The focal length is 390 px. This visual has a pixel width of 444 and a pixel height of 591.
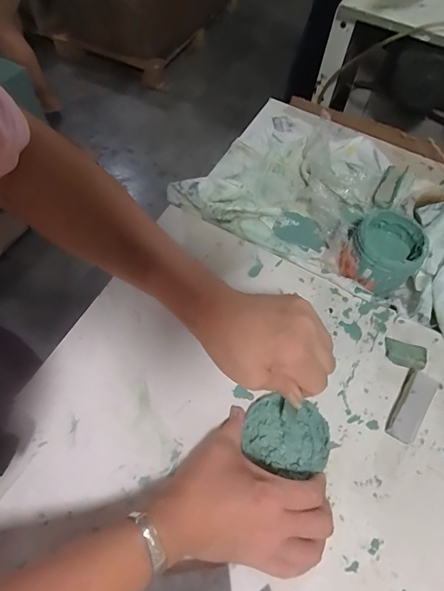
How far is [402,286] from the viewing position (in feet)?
1.641

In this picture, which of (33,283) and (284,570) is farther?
(33,283)

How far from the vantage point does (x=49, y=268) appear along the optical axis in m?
1.447

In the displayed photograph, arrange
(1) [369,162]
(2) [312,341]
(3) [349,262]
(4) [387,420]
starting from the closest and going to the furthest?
(2) [312,341] < (4) [387,420] < (3) [349,262] < (1) [369,162]

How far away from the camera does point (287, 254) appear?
19.22 inches

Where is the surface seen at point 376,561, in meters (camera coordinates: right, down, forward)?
(0.135, 0.232, 0.343)

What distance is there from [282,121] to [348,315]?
0.381 m

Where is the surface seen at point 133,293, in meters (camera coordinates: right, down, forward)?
(-0.100, -0.002, 0.445)

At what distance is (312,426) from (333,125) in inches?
19.59

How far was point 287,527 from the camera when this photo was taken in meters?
0.317

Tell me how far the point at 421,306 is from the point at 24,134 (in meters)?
0.427

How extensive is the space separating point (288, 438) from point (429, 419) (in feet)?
0.496

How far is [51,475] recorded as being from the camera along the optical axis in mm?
361

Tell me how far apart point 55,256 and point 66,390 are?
115.3cm

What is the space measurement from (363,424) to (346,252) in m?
0.202

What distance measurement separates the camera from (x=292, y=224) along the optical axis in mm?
538

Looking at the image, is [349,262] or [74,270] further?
[74,270]

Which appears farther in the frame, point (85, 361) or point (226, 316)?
point (85, 361)

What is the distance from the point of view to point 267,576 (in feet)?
1.086

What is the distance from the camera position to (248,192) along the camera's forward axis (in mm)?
515

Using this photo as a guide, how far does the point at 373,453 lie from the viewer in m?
0.387

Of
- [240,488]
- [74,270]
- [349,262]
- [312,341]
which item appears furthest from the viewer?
[74,270]

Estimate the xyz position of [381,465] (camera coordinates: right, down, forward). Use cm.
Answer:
(15.5, 16.4, 38.1)
